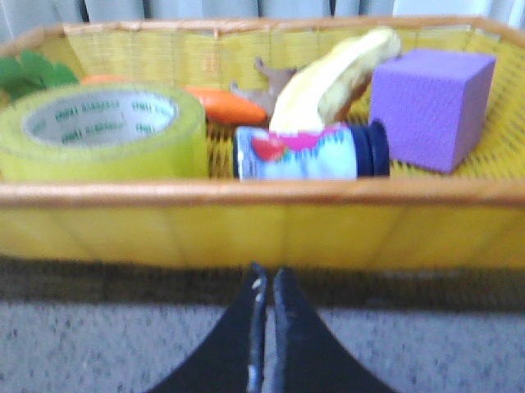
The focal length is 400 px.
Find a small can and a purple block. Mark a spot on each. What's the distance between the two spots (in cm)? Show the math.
Small can: pixel (308, 154), depth ≈ 20.3 cm
Purple block: pixel (430, 106), depth ≈ 25.1 cm
Offset in the image plane ≈ 8.7 cm
Depth offset = 25.1 - 20.3 = 4.8 cm
Distance = sqrt(offset in the image plane^2 + depth offset^2) = sqrt(8.7^2 + 4.8^2) = 9.9 cm
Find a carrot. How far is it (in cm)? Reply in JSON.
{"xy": [221, 105], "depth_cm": 30.4}
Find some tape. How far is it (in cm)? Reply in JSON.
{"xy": [102, 132], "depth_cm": 26.8}
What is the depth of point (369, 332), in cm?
17.2
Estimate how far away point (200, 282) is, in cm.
19.7
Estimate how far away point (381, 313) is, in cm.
18.1
